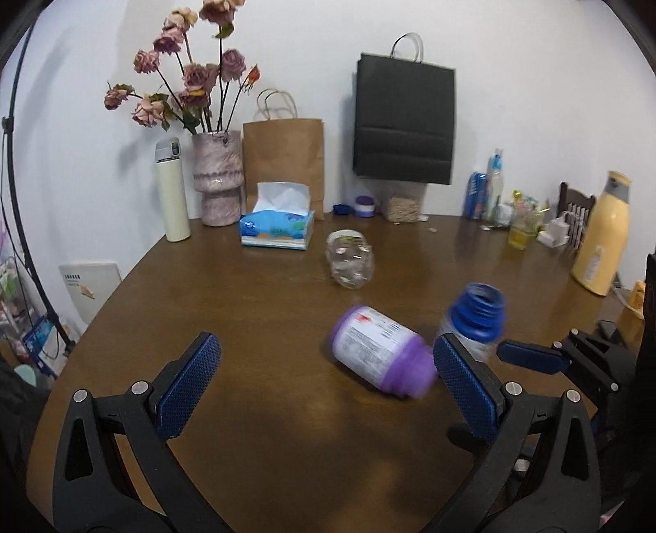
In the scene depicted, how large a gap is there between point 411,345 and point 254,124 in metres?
0.59

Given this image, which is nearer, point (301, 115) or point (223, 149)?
point (223, 149)

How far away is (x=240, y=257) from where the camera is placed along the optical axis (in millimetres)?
452

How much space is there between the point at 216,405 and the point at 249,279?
0.732 ft

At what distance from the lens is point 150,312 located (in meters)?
0.29

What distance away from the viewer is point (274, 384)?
22.2cm

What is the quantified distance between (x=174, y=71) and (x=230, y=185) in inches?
15.61

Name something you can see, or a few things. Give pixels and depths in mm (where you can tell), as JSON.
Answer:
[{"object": "brown table", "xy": [245, 311], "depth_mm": 320}, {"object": "yellow thermos", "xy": [600, 233]}, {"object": "clear glass cup", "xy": [350, 259]}, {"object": "purple bottle", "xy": [381, 356], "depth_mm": 196}, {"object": "tissue box", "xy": [278, 223], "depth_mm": 469}]

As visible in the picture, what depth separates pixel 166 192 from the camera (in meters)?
0.46

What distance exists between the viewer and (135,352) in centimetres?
22.7

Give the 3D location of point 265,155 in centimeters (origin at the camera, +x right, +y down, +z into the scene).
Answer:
(-15.0, -26.1, 57.8)

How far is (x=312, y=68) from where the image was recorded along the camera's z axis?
523 millimetres

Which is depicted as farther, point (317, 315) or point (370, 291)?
point (370, 291)

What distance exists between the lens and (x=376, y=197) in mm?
719

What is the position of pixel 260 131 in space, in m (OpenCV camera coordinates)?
(-0.161, -0.318, 0.553)

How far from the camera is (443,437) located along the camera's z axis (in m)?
0.17

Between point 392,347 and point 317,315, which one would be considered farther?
point 317,315

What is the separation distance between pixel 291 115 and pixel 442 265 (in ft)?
1.70
